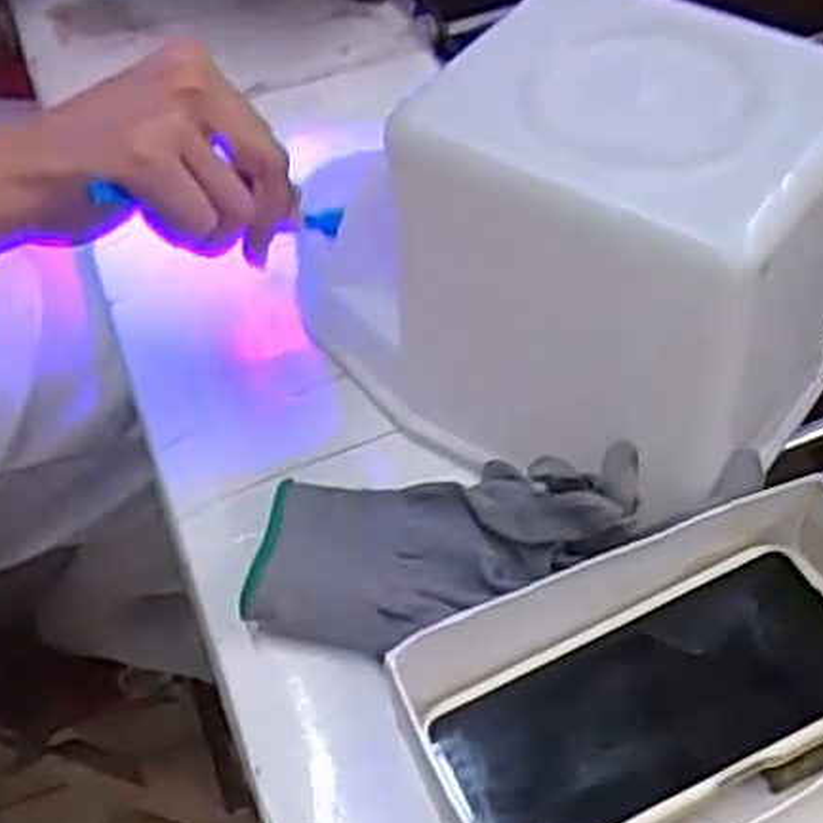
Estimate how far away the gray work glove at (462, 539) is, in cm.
47.7
